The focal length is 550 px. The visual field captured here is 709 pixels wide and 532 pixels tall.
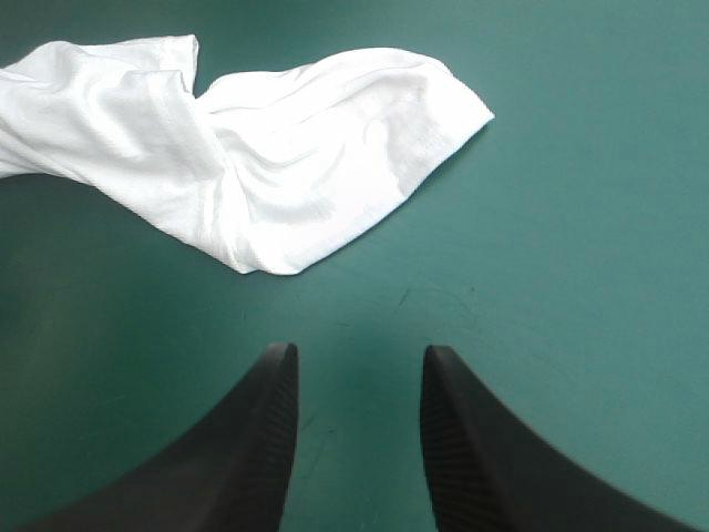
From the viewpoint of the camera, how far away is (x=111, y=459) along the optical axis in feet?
0.95

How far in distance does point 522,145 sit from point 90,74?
25.3cm

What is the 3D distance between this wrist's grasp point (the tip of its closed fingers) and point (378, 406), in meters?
0.18

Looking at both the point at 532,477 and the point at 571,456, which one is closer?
the point at 532,477

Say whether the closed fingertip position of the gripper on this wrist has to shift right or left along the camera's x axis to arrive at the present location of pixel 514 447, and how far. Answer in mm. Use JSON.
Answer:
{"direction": "right", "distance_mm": 22}

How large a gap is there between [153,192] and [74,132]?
0.06 metres

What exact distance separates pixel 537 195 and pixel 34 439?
302 millimetres

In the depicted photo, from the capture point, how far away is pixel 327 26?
332 millimetres

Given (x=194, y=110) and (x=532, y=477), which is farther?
(x=194, y=110)

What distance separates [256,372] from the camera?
102mm

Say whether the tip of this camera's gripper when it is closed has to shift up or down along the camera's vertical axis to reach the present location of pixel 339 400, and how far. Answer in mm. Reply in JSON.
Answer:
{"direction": "down", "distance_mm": 53}

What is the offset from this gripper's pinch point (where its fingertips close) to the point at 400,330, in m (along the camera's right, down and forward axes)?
(0.024, 0.017, 0.174)

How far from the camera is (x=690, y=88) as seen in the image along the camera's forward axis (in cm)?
31.7

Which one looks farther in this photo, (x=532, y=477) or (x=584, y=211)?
(x=584, y=211)

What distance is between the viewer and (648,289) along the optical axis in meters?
0.30

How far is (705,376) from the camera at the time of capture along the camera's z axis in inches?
11.30

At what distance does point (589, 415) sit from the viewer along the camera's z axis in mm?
286

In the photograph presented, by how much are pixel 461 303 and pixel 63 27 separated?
289mm

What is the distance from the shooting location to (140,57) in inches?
12.66

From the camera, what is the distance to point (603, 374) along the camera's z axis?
0.948 feet

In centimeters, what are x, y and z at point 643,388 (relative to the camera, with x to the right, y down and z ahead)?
(15.0, 7.7, 28.7)

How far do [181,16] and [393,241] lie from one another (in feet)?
0.62

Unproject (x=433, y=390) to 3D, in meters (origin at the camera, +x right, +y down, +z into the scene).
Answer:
(0.015, 0.029, 0.105)

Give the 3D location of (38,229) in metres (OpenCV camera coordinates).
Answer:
(-0.179, -0.006, 0.313)

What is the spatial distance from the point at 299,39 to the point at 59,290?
200mm
